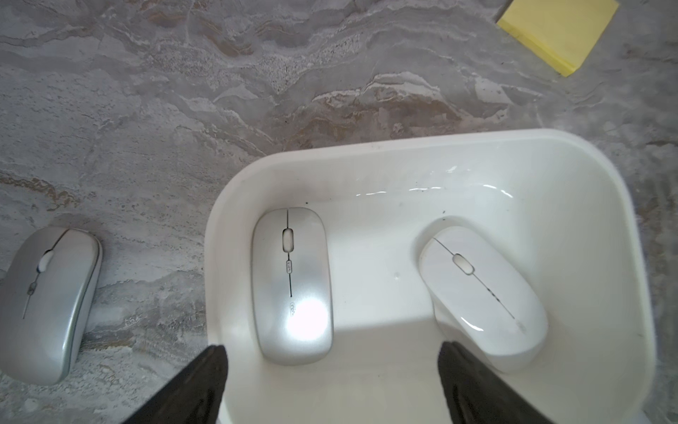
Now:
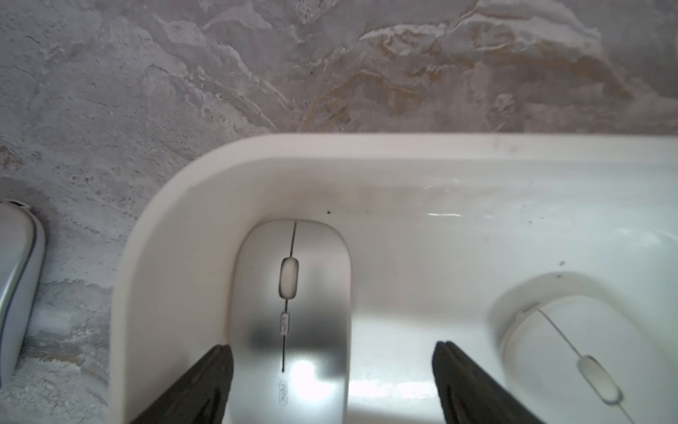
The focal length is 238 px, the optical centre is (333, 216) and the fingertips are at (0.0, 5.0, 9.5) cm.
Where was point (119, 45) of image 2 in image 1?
[154, 115]
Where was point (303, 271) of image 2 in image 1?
[296, 235]
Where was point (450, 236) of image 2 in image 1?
[380, 205]
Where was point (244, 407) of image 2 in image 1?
[268, 328]
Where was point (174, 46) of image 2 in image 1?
[194, 113]
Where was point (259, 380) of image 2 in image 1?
[276, 307]
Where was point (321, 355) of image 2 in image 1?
[314, 283]
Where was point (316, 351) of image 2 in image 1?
[310, 281]
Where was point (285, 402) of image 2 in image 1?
[295, 316]
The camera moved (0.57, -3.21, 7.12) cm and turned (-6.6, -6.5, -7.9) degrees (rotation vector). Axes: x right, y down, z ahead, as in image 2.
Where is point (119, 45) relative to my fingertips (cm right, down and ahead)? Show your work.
In image 1: (154, 115)
Lens distortion: small
With the camera's turn undone = (154, 115) rotated by (6.6, 6.5, 7.9) degrees = (201, 68)
Shift in x = 201 − 119 = 82 px
Pixels from centre = 201 − 333 = -132 px
Depth = (focal length × move right − pixels from centre × move ahead) ÷ shift = (238 × 0.57 − (-132) × 7.12) ÷ 82 = (135.66 − (-939.84)) ÷ 82 = 1075.5 ÷ 82 = 13.1 cm
Right of the camera ≈ -11.8 cm
Down from the camera ≈ -8.9 cm
Offset = (right, down, depth) − fingertips = (-11.8, -8.9, 13.1) − (0.0, 5.0, 9.5) = (-11.8, -13.9, 3.6) cm
Would closing now pinch that exact spot? no
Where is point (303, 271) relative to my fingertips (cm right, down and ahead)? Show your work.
In image 1: (296, 235)
Lens distortion: small
With the camera's turn undone = (296, 235) rotated by (6.6, 6.5, 7.9) degrees = (323, 204)
Shift in y = 204 − 271 = -67 px
Pixels from centre = 204 − 216 = -12 px
Depth = (focal length × move down − pixels from centre × move ahead) ÷ shift = (238 × (-3.21) − (-12) × 7.12) ÷ (-67) = (-763.98 − (-85.44)) ÷ (-67) = -678.54 ÷ (-67) = 10.1 cm
Right of the camera = (x − centre x) × depth ÷ focal length = (303 − 333) × 10.1 ÷ 238 = -1.3 cm
Down from the camera = (y − centre y) × depth ÷ focal length = (271 − 216) × 10.1 ÷ 238 = 2.3 cm
Offset = (right, down, depth) − fingertips = (-1.3, 2.3, 10.1) − (0.0, 5.0, 9.5) = (-1.3, -2.7, 0.6) cm
Would closing now pinch that exact spot? no
